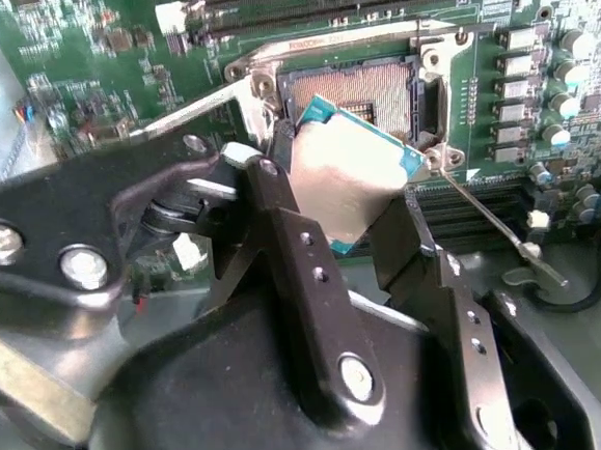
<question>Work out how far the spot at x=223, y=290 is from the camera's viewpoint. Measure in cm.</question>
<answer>10.3 cm</answer>
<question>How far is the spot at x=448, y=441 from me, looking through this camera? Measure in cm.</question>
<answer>6.8 cm</answer>
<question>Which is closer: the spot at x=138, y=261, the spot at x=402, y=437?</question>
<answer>the spot at x=402, y=437</answer>
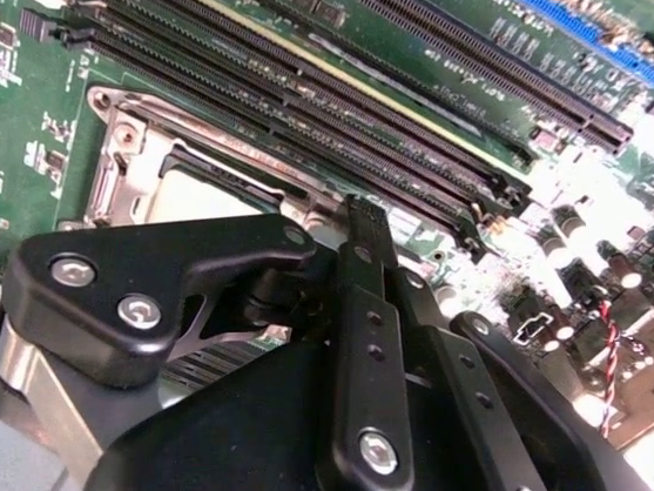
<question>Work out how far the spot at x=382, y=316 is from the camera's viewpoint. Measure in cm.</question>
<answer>9.4 cm</answer>
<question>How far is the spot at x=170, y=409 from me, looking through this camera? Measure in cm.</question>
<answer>6.5 cm</answer>
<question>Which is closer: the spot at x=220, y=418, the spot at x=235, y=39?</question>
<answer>the spot at x=220, y=418</answer>
